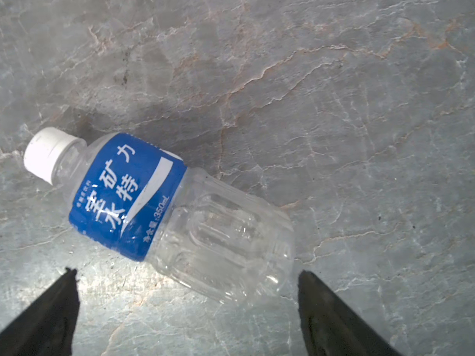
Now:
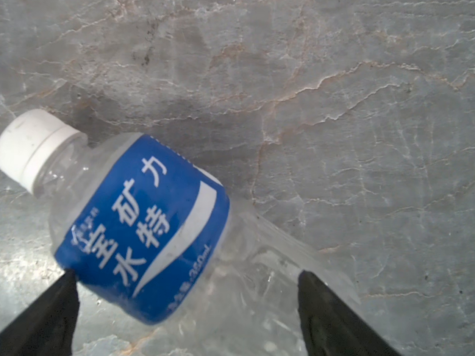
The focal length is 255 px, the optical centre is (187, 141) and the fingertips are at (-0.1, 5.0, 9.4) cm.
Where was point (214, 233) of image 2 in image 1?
[171, 188]
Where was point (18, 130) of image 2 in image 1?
[37, 142]
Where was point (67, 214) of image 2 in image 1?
[73, 189]
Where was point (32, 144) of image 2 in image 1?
[47, 149]
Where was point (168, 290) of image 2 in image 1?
[141, 227]
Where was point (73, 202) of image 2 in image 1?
[76, 182]
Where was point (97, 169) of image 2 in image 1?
[89, 158]
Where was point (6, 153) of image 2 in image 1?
[30, 158]
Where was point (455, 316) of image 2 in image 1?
[411, 248]
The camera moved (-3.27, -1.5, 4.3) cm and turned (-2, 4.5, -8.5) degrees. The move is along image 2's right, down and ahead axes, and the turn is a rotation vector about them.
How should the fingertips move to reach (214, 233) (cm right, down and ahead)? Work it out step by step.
Same point in image 1: (171, 188)
Lens distortion: small
With the camera's turn undone = (171, 188) rotated by (2, -4.5, 8.5) degrees = (145, 175)
Disparity in x = 145 - 214 = -69 px
Pixels from centre = 145 - 187 = -42 px
Depth = (focal length · move right - pixels from centre · move ahead) / disparity = (255 · (-3.27) - (-42) · 4.3) / (-69) = (-833.85 - (-180.6)) / (-69) = -653.25 / (-69) = 9.5 cm
Right of the camera ≈ 1.0 cm
Down from the camera ≈ 3.2 cm
Offset = (right, down, depth) - fingertips = (1.0, 3.2, 9.5) - (-0.1, 5.0, 9.4) = (1.1, -1.8, 0.1) cm
Would closing now pinch that exact spot? maybe
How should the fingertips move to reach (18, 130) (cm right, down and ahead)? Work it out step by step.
Same point in image 1: (37, 142)
Lens distortion: small
With the camera's turn undone = (37, 142) rotated by (2, -4.5, 8.5) degrees = (11, 108)
Disparity in y = 108 - 130 = -22 px
Pixels from centre = 108 - 141 = -33 px
Depth = (focal length · move down - pixels from centre · move ahead) / disparity = (255 · (-1.5) - (-33) · 4.3) / (-22) = (-382.5 - (-141.9)) / (-22) = -240.6 / (-22) = 10.9 cm
Right of the camera = (x - centre x) · depth / focal length = (18 - 187) · 10.9 / 255 = -7.2 cm
Down from the camera = (y - centre y) · depth / focal length = (130 - 141) · 10.9 / 255 = -0.5 cm
Offset = (right, down, depth) - fingertips = (-7.2, -0.5, 10.9) - (-0.1, 5.0, 9.4) = (-7.1, -5.5, 1.5) cm
Would closing now pinch that exact spot? no
